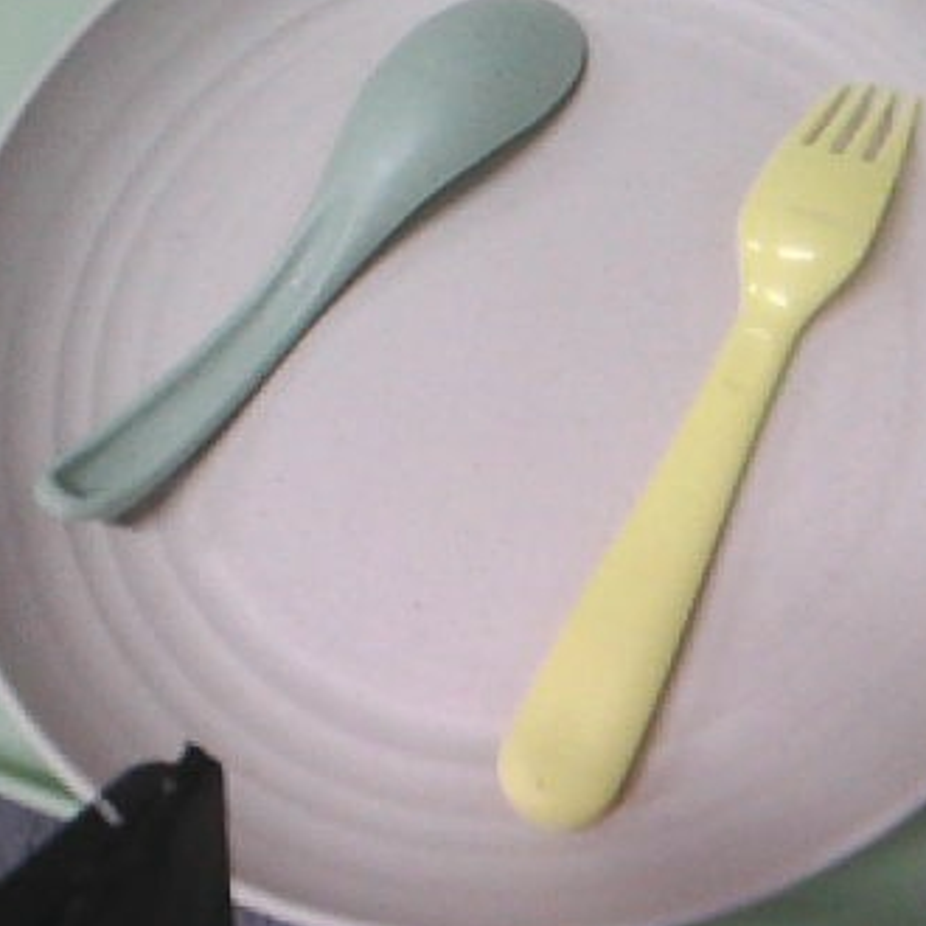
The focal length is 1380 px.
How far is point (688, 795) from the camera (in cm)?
23.7
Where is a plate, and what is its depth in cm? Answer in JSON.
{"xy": [338, 607], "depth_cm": 26.3}
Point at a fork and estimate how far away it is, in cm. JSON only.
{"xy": [817, 200], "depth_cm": 27.2}
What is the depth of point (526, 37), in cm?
28.9
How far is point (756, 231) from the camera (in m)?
0.274
